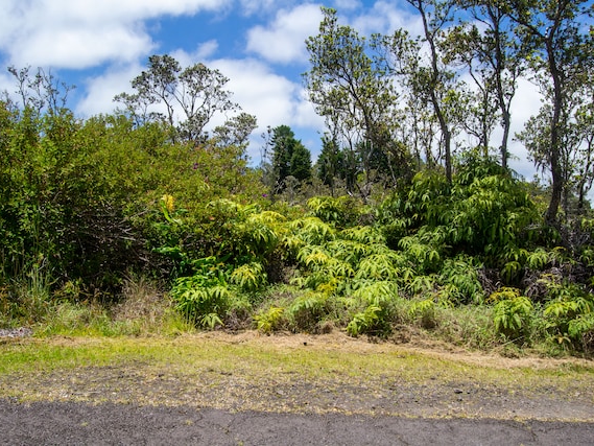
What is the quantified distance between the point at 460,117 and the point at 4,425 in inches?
539

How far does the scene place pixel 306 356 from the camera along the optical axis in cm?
609

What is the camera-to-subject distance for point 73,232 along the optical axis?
316 inches

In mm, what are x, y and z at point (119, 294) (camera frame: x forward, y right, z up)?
(8153, -2745, -1098)

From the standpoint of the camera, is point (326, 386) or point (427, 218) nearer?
point (326, 386)

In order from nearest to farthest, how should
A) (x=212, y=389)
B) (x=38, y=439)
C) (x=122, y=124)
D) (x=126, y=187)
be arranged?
(x=38, y=439) < (x=212, y=389) < (x=126, y=187) < (x=122, y=124)

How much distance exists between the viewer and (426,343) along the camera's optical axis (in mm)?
7061

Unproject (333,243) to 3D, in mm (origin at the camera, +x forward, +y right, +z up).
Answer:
(9357, 643, -368)

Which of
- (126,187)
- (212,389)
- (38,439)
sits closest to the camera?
(38,439)

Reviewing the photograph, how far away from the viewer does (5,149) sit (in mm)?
7582

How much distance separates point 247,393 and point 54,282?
4437mm

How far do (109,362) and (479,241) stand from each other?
20.7 ft

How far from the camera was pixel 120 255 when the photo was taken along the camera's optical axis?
8.47 meters

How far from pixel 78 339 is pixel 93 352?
0.92 meters

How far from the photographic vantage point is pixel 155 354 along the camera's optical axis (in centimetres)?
578

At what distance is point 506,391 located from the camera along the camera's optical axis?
501cm

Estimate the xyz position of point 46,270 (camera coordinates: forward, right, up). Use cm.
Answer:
(765, -365, -68)

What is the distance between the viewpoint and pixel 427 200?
977 cm

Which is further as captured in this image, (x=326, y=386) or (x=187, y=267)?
(x=187, y=267)

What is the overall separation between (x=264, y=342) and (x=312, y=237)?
3099 millimetres

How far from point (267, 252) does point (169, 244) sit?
1642 millimetres

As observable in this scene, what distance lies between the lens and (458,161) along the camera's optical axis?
34.8 feet
